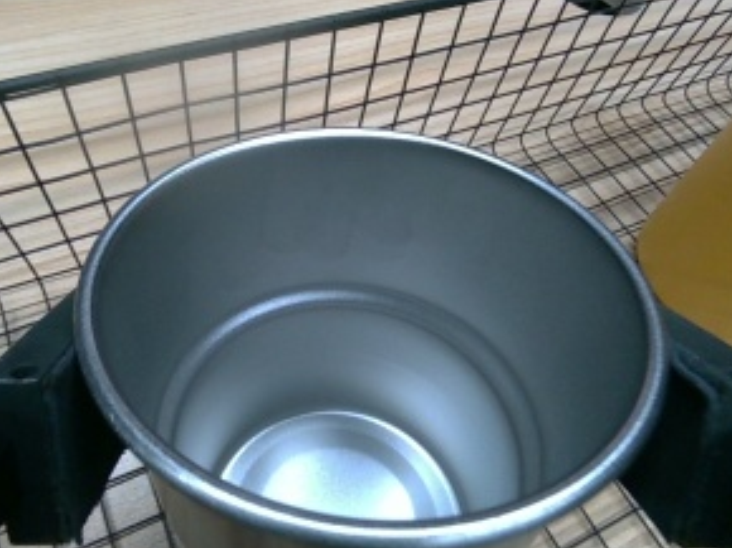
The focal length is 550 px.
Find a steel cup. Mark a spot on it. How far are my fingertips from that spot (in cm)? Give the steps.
Where the fingertips would meet: pixel (339, 309), depth ≈ 11.4 cm
Steel cup: pixel (369, 349), depth ≈ 12.4 cm
Ahead = object depth - fingertip depth = 12.4 - 11.4 = 1.0 cm
Right of the fingertips ≈ 0.8 cm
Down from the fingertips ≈ 1.0 cm
Straight-line distance = sqrt(ahead^2 + right^2 + down^2) = sqrt(1.0^2 + 0.8^2 + 1.0^2) = 1.6 cm
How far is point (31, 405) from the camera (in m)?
0.063
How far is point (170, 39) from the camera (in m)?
0.235
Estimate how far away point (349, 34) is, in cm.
24.5
